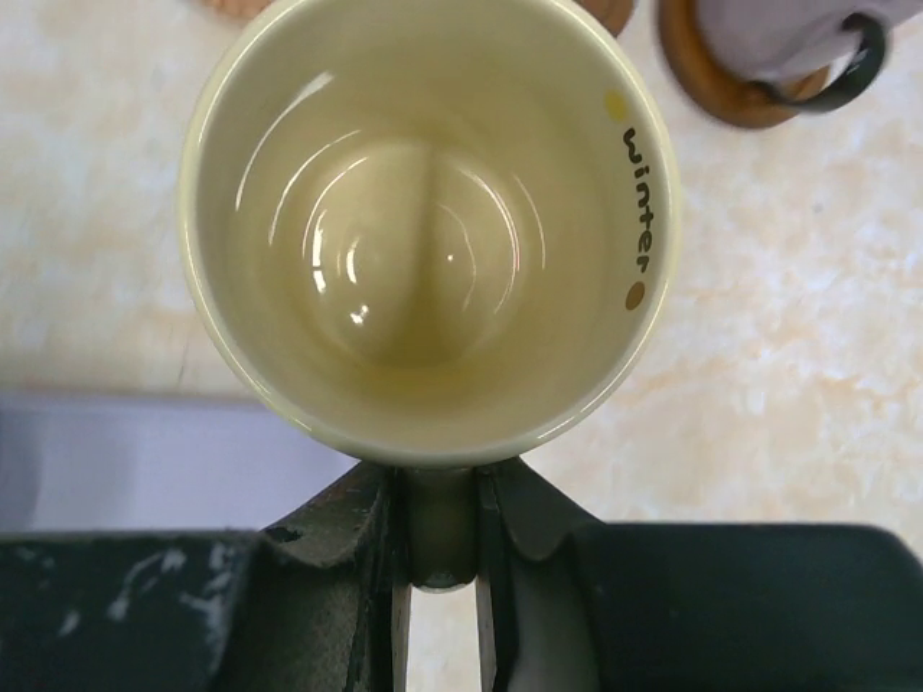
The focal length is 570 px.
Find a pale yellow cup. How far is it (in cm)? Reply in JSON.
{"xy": [550, 306], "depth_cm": 13.1}
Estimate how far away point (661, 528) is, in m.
0.03
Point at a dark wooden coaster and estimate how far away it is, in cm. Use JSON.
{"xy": [736, 101], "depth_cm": 30.2}
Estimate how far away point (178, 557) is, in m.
0.03
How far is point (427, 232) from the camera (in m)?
0.14
